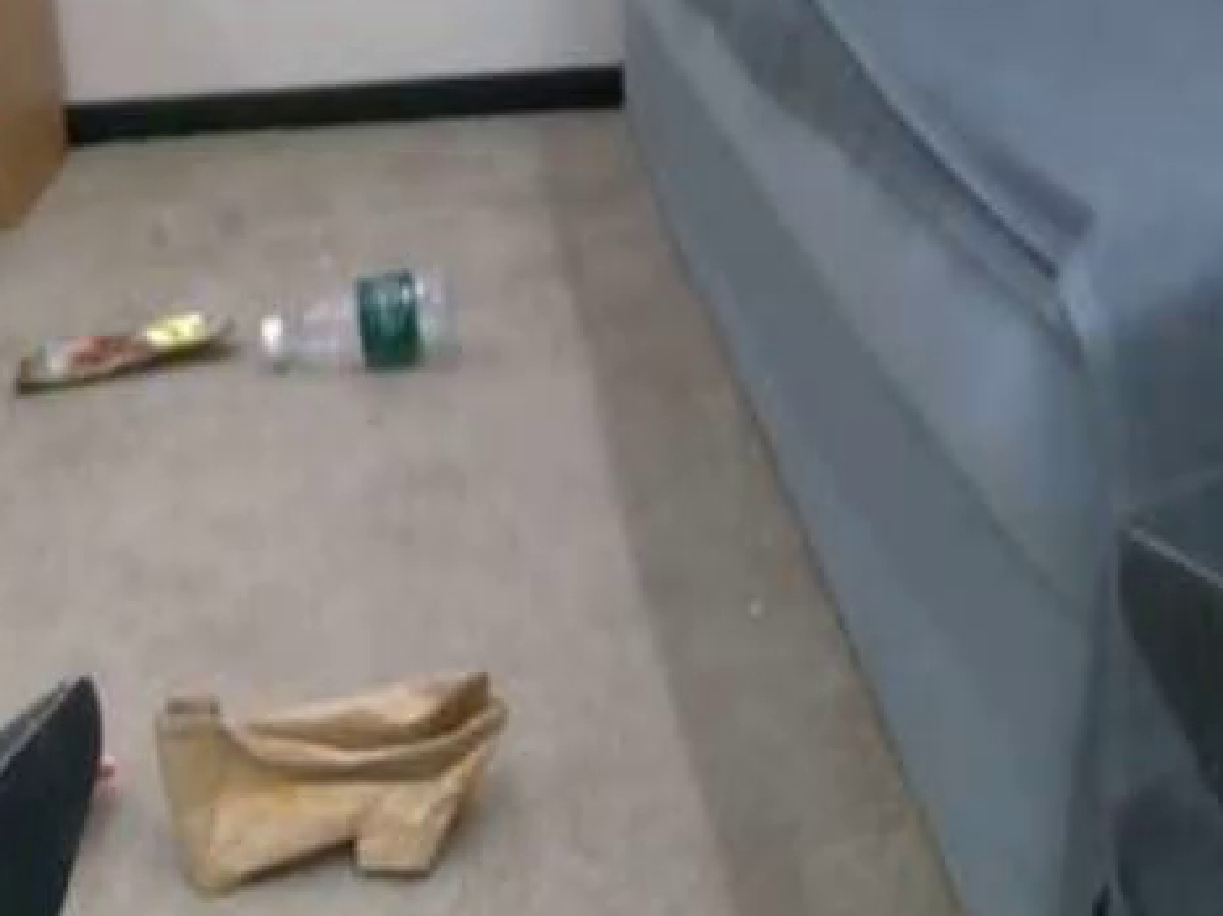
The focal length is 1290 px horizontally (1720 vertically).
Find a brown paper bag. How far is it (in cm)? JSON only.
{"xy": [371, 772], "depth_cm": 69.5}
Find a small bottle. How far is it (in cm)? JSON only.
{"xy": [389, 318], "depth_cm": 118.1}
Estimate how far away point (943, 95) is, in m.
0.586
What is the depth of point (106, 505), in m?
1.017
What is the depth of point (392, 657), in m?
0.846
